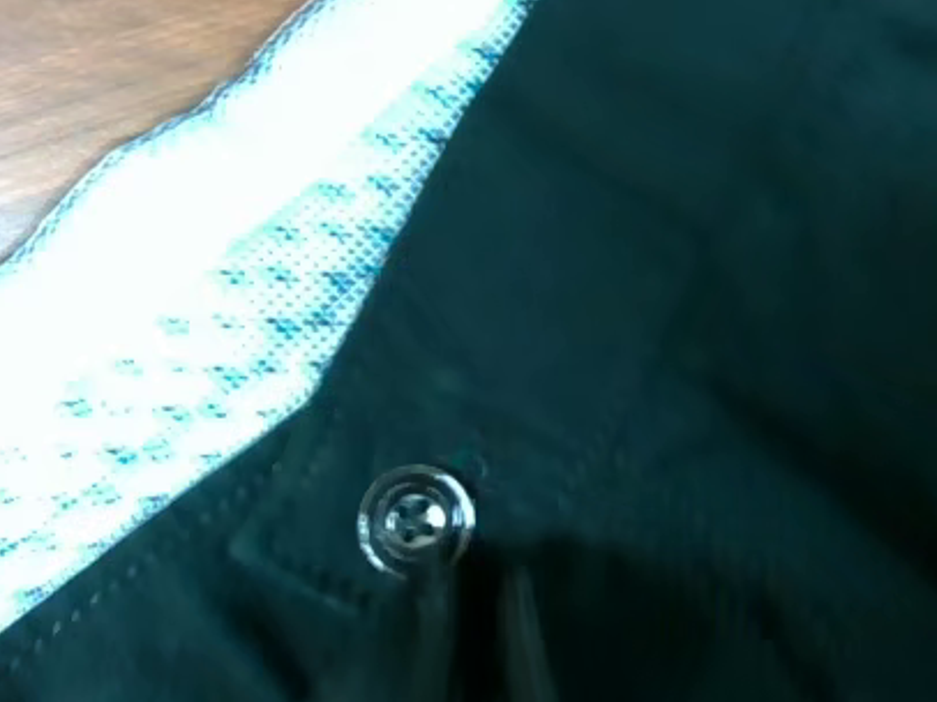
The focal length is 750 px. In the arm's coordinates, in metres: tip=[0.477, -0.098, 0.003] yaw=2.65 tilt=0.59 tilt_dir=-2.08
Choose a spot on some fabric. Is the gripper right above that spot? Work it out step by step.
Fabric: at (98, 372)
Spot straight below the gripper: (477, 562)
Offset right in the image ~ -0.056 m
Offset up in the image ~ 0.027 m
Image right, in the arm's axes = (cos(yaw), sin(yaw)) = (cos(2.65), sin(2.65)) = (-0.882, 0.472)
Image up, in the arm's axes = (-sin(yaw), cos(yaw)) = (-0.472, -0.882)
Move = offset right * image right + offset up * image up = -0.056 * (-0.882, 0.472) + 0.027 * (-0.472, -0.882) = (0.037, -0.050) m
Target = tip + move = (0.477, -0.098) + (0.037, -0.050) = (0.514, -0.148) m
Distance to move = sqrt(0.037**2 + (-0.050)**2) = 0.062 m
Lined up (within 0.02 m)? 0.062 >= 0.02, so no
